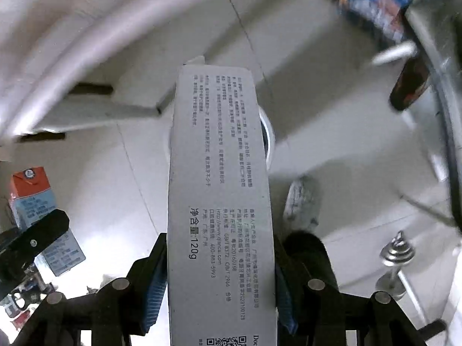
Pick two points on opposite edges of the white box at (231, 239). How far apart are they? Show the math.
Physical span ≈ 4.5 cm
Edges: (167, 239), (273, 239)
Span in pixels = 273 - 167 = 106 px
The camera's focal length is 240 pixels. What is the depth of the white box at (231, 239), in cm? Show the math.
Distance = focal length × physical span / span in pixels = 240 × 4.5 / 106 = 10.2 cm
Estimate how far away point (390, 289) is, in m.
0.640
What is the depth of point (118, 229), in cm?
101.4
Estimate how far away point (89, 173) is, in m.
0.996
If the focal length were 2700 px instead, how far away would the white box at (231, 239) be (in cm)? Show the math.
Distance = focal length × physical span / span in pixels = 2700 × 4.5 / 106 = 114.6 cm
